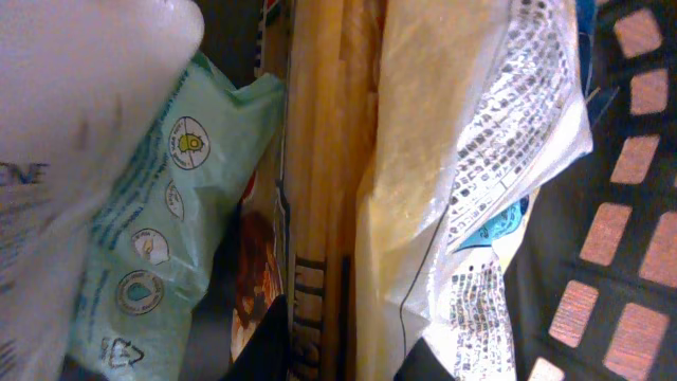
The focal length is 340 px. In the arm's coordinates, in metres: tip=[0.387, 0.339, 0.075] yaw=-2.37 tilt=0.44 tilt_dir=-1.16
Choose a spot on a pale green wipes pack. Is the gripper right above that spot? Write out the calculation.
Pale green wipes pack: at (159, 223)
Spot straight below the gripper: (336, 313)
Error right in the picture ≈ -0.051 m
Error up in the picture ≈ 0.024 m
Picture right, in the arm's axes = (cos(yaw), sin(yaw)) = (cos(-2.37), sin(-2.37)) = (-0.717, -0.697)
Picture up, in the arm's axes = (-sin(yaw), cos(yaw)) = (0.697, -0.717)
Move = error right · picture right + error up · picture up = -0.051 · (-0.717, -0.697) + 0.024 · (0.697, -0.717) = (0.053, 0.018) m
Goal = tip + move = (0.387, 0.339) + (0.053, 0.018) = (0.440, 0.357) m
Distance to move = √(0.053² + 0.018²) = 0.056 m
Lined up (within 0.02 m)? 0.056 ≥ 0.02, so no
